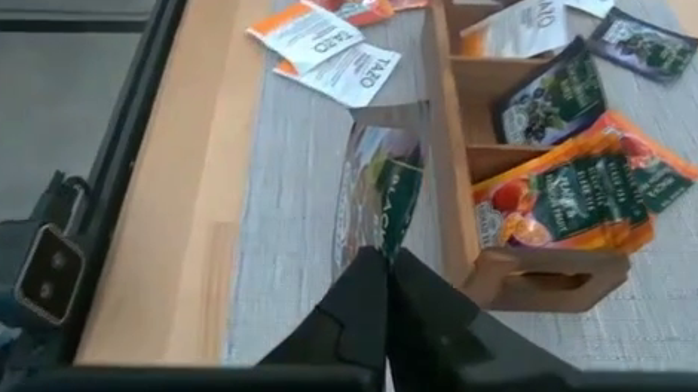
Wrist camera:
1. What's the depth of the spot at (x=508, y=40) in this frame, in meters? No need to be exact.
Depth: 0.35 meters.
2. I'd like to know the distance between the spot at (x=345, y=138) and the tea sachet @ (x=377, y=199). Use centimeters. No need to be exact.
~24 centimeters
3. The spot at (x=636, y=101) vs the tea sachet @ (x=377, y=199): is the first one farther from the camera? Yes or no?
Yes
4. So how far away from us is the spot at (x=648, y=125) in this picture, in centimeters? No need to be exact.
Somewhere near 36 centimeters.
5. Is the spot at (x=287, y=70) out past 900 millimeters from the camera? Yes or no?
No
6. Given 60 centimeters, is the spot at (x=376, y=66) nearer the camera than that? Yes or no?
Yes
